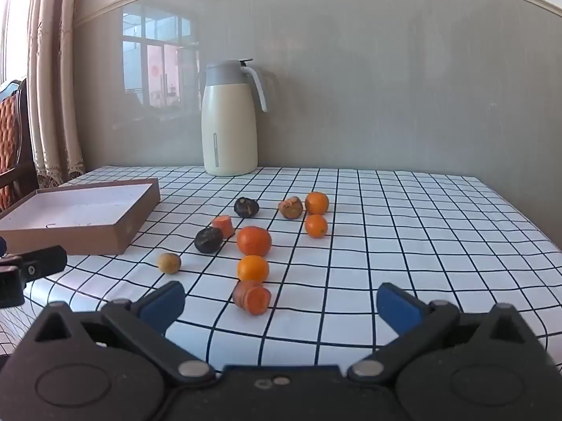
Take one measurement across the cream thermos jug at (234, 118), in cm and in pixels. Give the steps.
True size ≈ 12.5 cm
Opposite edges: (201, 118), (255, 118)
Size in the image = 255 - 201 = 54 px
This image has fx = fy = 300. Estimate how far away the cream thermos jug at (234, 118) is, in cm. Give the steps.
Depth = focal length * true size / size in the image = 300 * 12.5 / 54 = 69.4 cm
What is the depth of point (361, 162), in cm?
72.1
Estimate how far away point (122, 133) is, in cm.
81.6
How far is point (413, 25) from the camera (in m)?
0.56
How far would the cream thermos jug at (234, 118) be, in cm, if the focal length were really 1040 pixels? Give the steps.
Depth = focal length * true size / size in the image = 1040 * 12.5 / 54 = 240.7 cm
